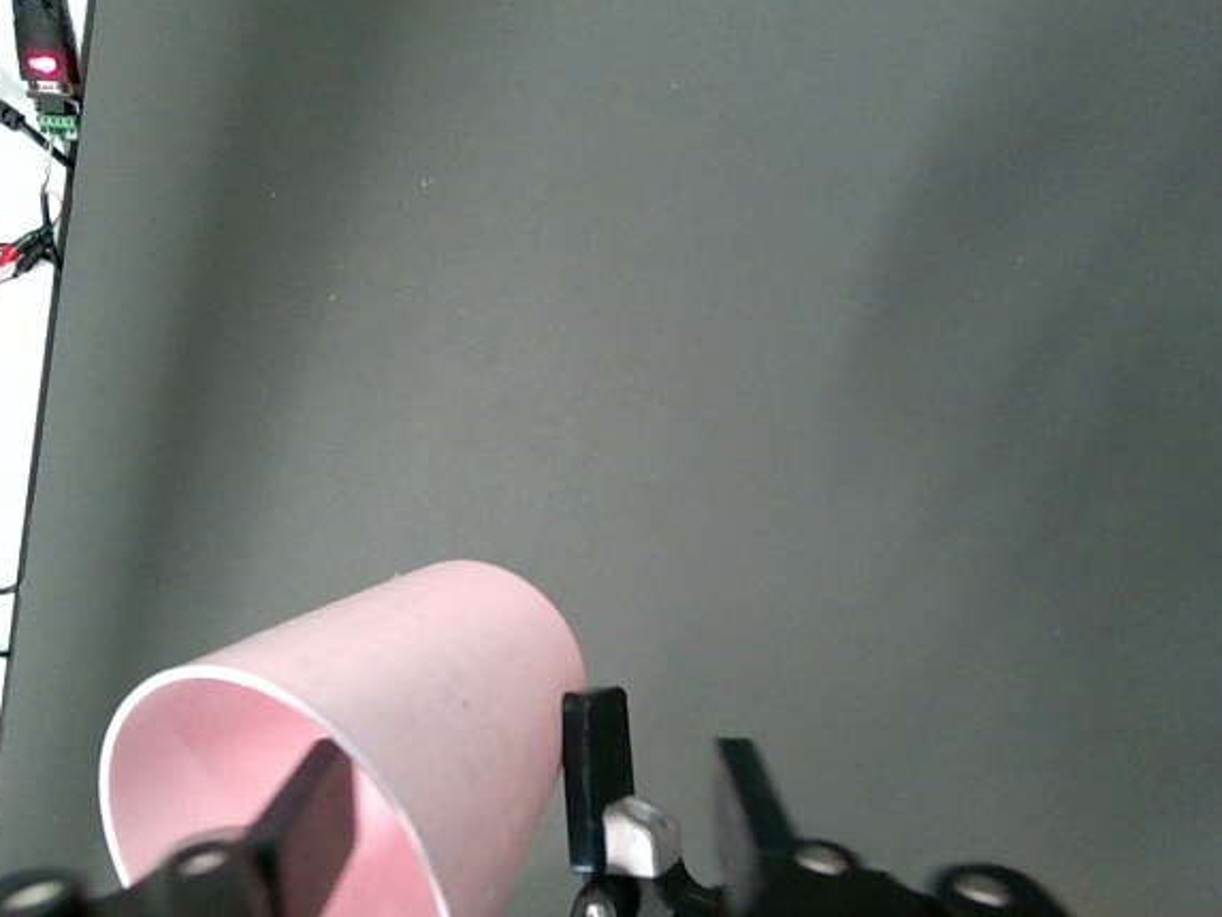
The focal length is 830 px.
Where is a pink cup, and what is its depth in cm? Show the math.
Position in the image: (433, 672)
Opposite edges: (149, 682), (529, 840)
Span in pixels = √((529 − 149)² + (840 − 682)²) = 412 px
Actual span ≈ 7.9 cm
Distance = focal length × actual span ÷ span in pixels = 830 × 7.9 ÷ 412 = 15.9 cm
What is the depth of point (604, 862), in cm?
18.2
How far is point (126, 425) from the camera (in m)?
0.62
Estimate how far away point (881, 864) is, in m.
0.60
